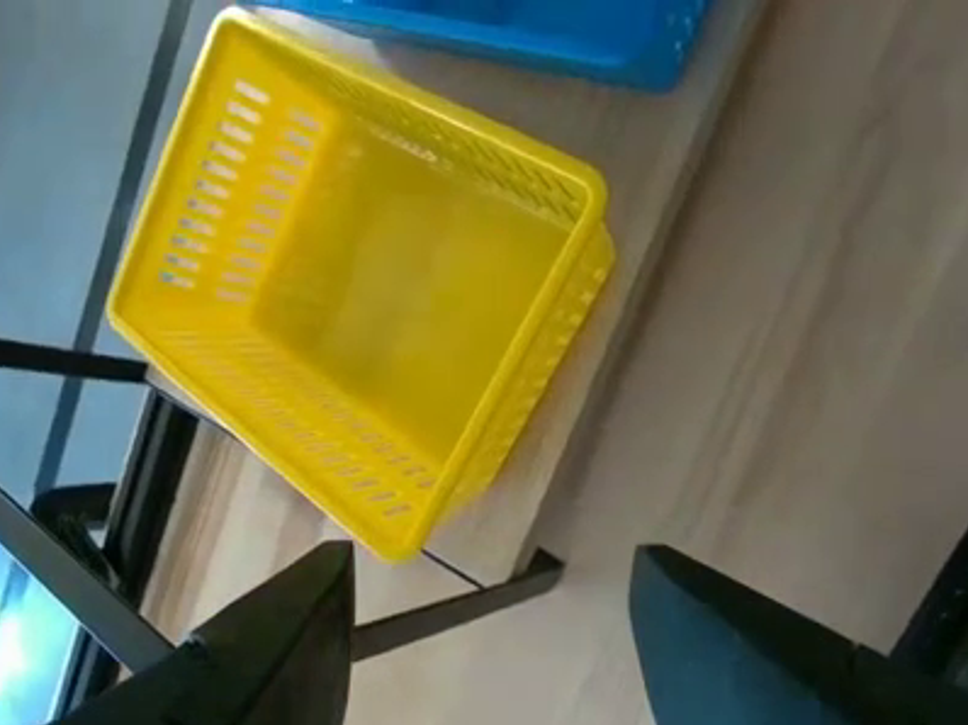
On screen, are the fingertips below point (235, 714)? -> no
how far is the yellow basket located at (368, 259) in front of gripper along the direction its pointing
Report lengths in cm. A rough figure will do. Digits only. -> 20
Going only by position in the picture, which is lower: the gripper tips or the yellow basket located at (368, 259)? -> the gripper tips
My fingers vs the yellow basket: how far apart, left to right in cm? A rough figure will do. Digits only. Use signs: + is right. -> -4
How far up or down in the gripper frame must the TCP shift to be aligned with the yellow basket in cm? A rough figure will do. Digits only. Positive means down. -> -2
